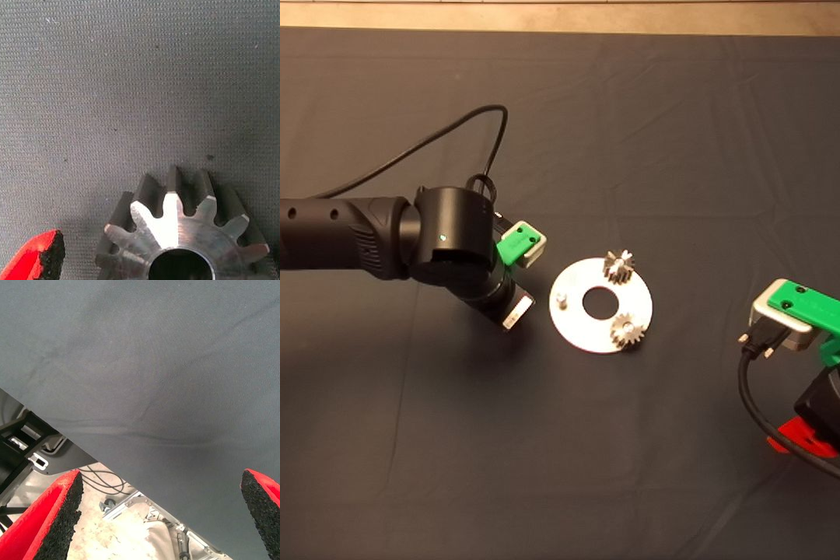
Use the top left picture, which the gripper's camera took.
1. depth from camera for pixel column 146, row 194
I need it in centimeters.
8.5cm
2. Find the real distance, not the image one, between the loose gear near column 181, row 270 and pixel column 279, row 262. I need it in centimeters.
3.0cm
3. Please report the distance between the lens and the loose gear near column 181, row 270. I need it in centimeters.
8.2cm
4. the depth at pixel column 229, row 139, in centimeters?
9.4cm
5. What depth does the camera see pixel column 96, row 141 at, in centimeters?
9.8cm
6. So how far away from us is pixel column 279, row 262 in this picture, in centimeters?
9.2cm
